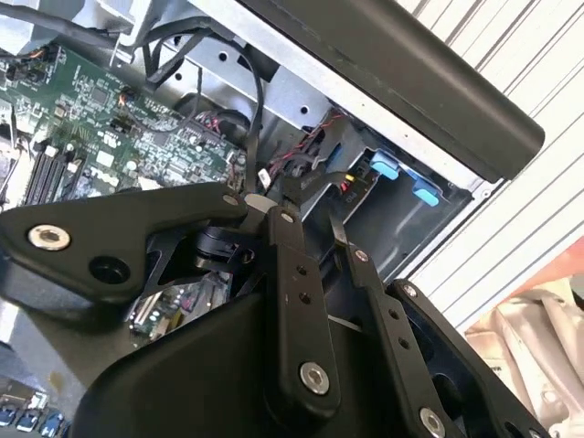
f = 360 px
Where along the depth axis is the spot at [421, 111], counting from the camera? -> 17.4 centimeters
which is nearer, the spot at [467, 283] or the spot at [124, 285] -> The spot at [124, 285]
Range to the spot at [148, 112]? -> 31.3 centimeters
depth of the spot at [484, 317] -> 72.6 centimeters
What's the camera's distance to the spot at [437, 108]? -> 17.4 centimeters
